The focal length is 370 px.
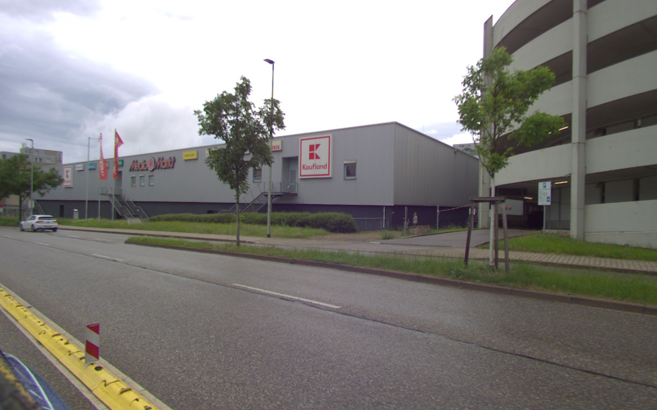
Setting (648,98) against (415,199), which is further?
(415,199)

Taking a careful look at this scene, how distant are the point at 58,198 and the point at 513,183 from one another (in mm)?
85282

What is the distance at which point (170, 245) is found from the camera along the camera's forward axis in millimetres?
16828

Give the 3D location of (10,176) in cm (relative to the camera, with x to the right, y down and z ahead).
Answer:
(-4051, -354, 4755)

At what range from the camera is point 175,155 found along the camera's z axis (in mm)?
51007

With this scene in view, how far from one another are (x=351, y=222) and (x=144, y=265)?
56.2ft

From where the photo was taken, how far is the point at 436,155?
39.4m

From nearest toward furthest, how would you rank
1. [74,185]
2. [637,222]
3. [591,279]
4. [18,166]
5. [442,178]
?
1. [591,279]
2. [637,222]
3. [442,178]
4. [18,166]
5. [74,185]

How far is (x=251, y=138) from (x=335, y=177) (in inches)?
846

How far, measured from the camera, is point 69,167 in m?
72.5

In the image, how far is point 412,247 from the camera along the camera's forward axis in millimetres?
16549

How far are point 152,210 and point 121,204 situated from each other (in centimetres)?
693

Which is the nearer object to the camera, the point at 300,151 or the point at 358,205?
the point at 358,205

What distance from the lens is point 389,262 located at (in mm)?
9796

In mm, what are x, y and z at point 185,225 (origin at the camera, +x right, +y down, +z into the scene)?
(-12227, 1742, 31729)

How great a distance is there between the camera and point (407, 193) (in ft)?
110

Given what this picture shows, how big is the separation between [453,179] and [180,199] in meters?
35.5

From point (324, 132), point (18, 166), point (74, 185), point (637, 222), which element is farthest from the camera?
point (74, 185)

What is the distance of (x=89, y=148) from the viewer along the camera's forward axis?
145ft

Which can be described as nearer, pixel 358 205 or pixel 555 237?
pixel 555 237

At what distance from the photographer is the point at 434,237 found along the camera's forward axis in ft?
64.8

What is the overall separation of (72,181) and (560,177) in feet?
265

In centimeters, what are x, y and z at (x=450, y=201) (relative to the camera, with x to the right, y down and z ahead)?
(1430, -45, 4320)
